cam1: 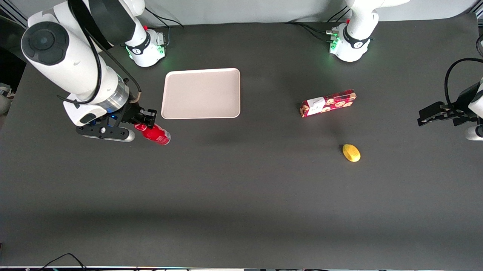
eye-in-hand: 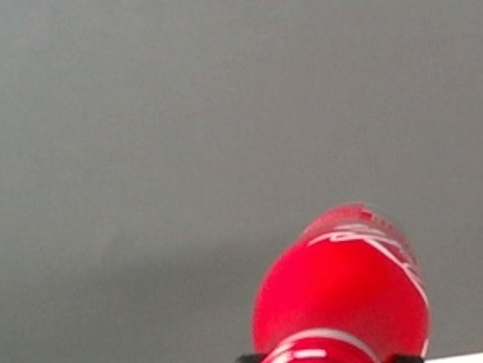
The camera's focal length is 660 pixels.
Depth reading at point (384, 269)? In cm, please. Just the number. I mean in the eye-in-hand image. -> 18
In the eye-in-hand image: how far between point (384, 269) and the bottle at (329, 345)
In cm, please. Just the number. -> 6
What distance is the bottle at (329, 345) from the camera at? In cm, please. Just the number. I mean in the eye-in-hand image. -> 13
